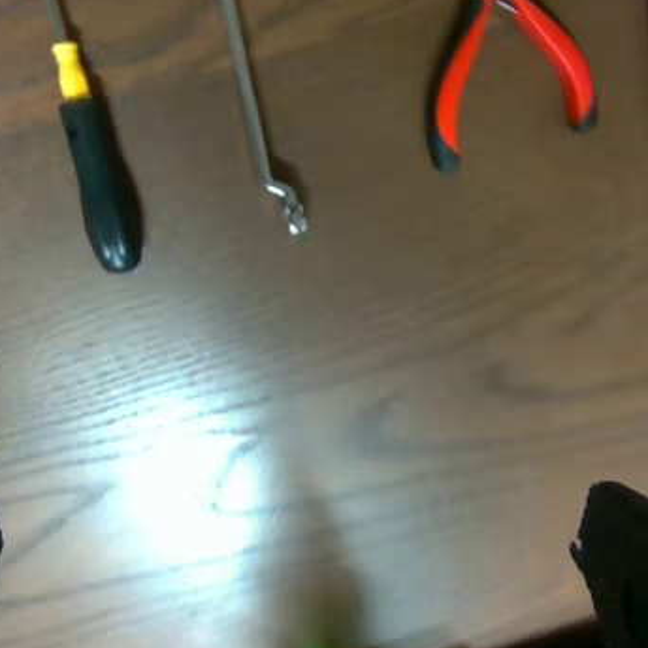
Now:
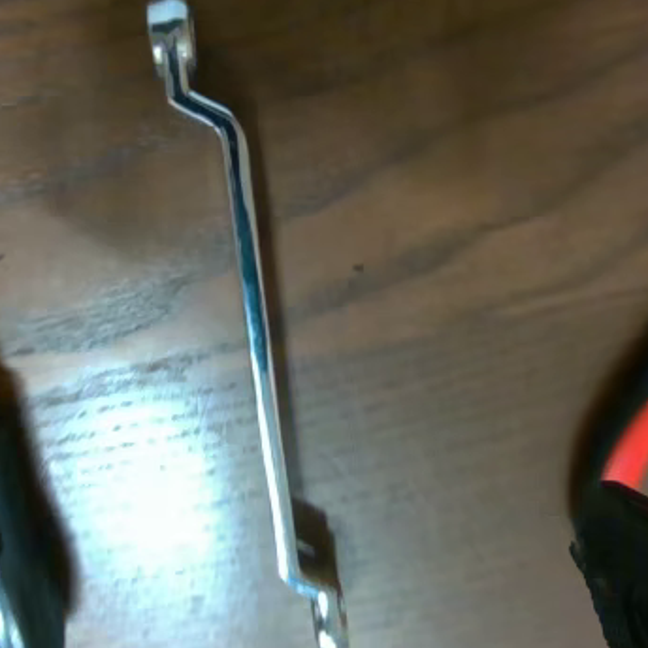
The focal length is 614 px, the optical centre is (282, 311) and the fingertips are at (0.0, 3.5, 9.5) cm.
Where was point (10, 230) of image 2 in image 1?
out of view
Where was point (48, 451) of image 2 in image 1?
[123, 126]
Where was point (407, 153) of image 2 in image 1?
out of view
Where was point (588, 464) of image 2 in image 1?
[431, 115]
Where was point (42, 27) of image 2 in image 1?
out of view
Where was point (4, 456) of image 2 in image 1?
[101, 118]
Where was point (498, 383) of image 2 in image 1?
[373, 66]
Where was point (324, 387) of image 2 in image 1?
[277, 74]
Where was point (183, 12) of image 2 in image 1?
out of view
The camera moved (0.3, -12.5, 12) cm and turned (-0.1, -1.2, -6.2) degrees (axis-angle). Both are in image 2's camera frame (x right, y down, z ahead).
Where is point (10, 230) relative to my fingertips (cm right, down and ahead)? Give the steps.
In image 1: out of view, so can't triangulate
Depth by eye ~ 13.8 cm
Right of the camera = (x - centre x) * depth / focal length = (10 - 282) * 13.8 / 614 = -6.1 cm
Down from the camera = (y - centre y) * depth / focal length = (230 - 311) * 13.8 / 614 = -1.8 cm
Offset = (right, down, depth) - fingertips = (-6.1, -1.8, 13.8) - (0.0, 3.5, 9.5) = (-6.1, -5.3, 4.3) cm
Between the fingers? no
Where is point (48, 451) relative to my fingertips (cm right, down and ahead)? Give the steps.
In image 1: (123, 126)
Lens distortion: small
Without the rotation = (123, 126) rotated by (0.1, 1.2, 6.2) degrees = (157, 110)
Disparity in y = 110 - 451 = -341 px
Pixels from centre = 110 - 311 = -201 px
Depth = (focal length * move down - pixels from centre * move ahead) / disparity = (614 * (-12.5) - (-201) * 12) / (-341) = (-7675 - (-2412)) / (-341) = -5263 / (-341) = 15.4 cm
Right of the camera = (x - centre x) * depth / focal length = (48 - 282) * 15.4 / 614 = -5.9 cm
Down from the camera = (y - centre y) * depth / focal length = (451 - 311) * 15.4 / 614 = 3.5 cm
Offset = (right, down, depth) - fingertips = (-5.9, 3.5, 15.4) - (0.0, 3.5, 9.5) = (-5.9, 0.0, 5.9) cm
Between the fingers? no
